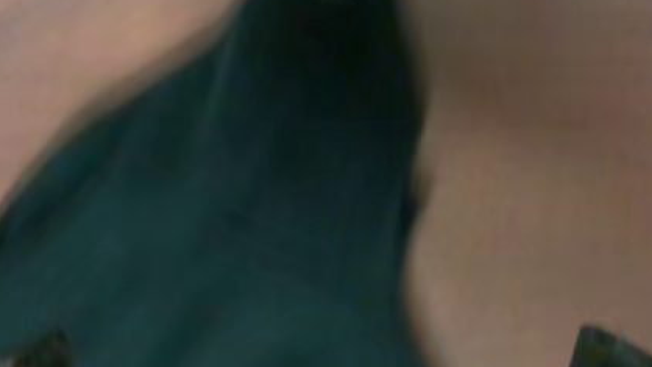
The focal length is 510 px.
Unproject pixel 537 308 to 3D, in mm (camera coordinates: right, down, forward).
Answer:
(81, 48, 196)

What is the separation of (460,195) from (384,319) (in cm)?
5.7

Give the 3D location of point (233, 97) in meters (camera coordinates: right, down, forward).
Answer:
(-0.038, -0.035, 0.204)

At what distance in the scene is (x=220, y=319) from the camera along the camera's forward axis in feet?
0.67

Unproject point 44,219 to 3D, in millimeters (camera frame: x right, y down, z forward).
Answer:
(-118, 15, 209)

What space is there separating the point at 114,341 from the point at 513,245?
0.17m

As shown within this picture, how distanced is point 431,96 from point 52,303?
6.99 inches

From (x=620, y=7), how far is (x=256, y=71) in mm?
143

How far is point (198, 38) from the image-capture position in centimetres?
20.6

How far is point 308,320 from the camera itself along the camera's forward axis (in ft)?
0.66

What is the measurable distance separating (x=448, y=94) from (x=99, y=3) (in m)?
0.15

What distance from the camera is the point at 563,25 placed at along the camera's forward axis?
197 mm

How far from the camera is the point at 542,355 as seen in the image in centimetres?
19.6

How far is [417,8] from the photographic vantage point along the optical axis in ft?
0.66

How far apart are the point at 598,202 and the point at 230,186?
0.471 feet

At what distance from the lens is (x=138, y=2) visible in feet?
0.68

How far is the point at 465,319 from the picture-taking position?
0.20 m

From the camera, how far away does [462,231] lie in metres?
0.20
